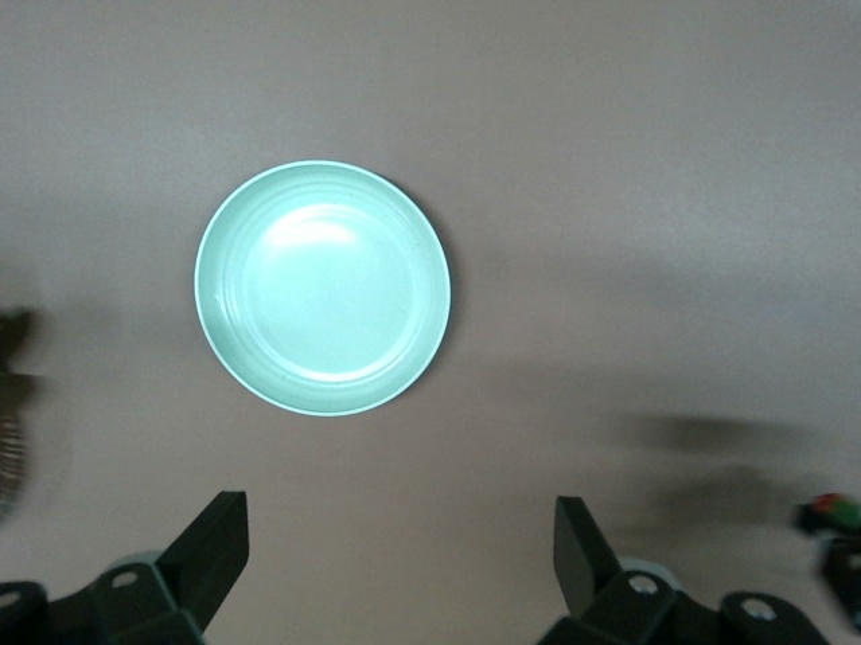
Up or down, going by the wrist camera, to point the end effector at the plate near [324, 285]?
In the picture, up.
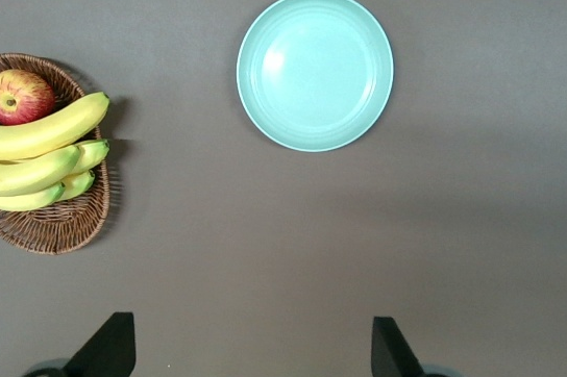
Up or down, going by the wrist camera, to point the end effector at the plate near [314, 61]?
In the picture, up.
